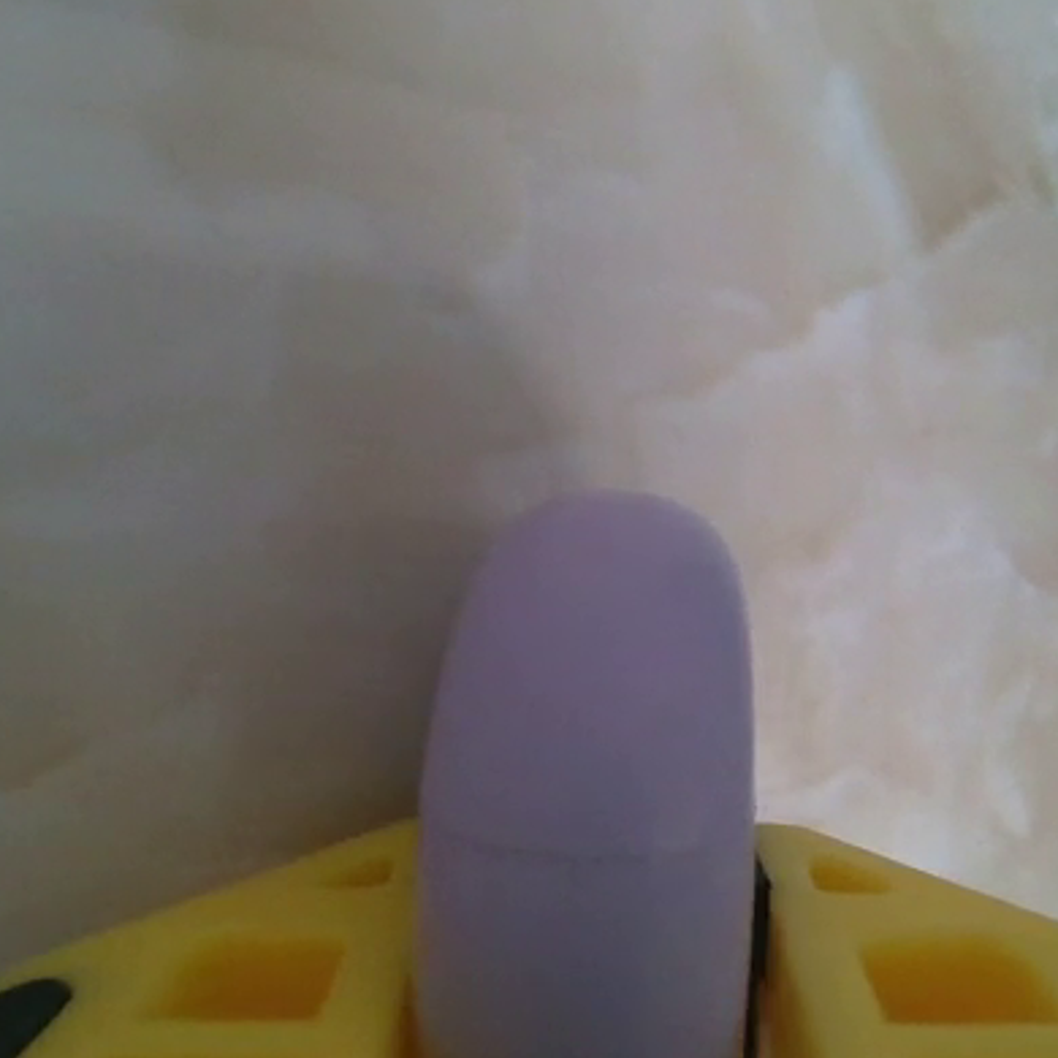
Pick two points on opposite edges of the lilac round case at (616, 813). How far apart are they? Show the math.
Physical span: about 2.0 cm
Endpoints: (421, 808), (752, 817)
Apparent span = sqrt((752 - 421)^2 + (817 - 808)^2) = 331 px
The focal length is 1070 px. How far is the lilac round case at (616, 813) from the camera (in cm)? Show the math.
Depth = focal length * physical span / apparent span = 1070 * 2.0 / 331 = 6.5 cm
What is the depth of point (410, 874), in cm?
7.5
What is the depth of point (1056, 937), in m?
0.067
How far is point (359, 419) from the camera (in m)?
0.087
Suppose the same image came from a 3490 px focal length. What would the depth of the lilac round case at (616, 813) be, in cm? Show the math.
Depth = focal length * physical span / apparent span = 3490 * 2.0 / 331 = 21.1 cm
